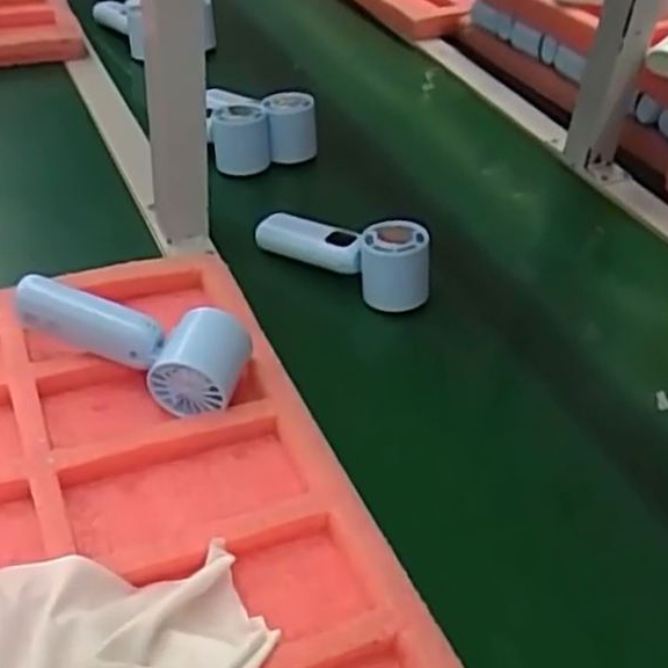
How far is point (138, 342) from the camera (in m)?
0.540
